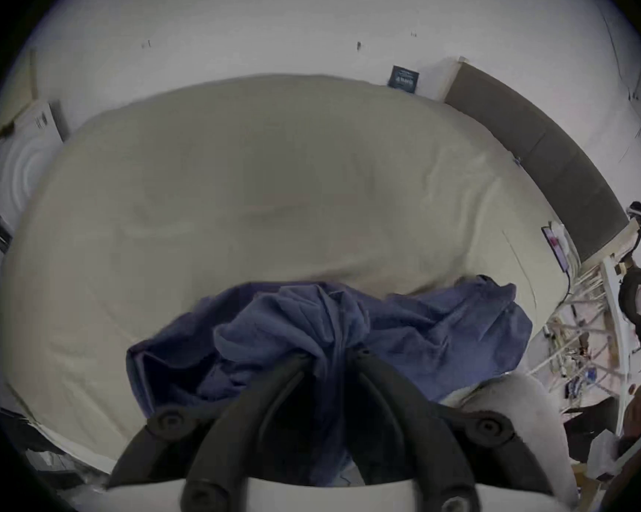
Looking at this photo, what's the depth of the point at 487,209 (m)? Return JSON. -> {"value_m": 0.365}
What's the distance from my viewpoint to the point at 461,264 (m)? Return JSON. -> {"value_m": 0.276}
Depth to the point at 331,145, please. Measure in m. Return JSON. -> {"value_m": 0.361}
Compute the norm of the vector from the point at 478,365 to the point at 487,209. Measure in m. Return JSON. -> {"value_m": 0.382}
